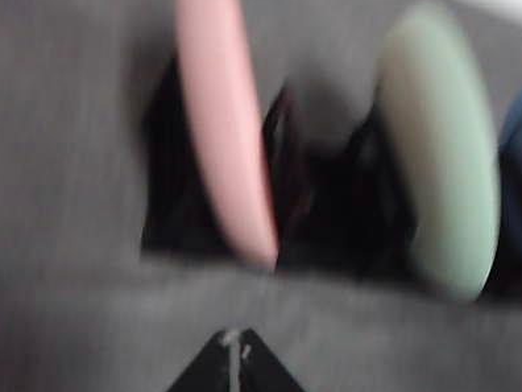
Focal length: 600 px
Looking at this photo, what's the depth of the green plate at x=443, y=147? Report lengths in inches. 13.0 inches.
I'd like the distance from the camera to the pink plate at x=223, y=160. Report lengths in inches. 11.3 inches.
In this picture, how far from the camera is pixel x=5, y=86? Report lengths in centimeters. 39.1 centimeters.
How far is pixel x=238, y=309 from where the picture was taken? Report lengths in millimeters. 381 millimeters.
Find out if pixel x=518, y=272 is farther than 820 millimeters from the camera No.
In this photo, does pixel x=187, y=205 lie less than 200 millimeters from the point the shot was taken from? No.
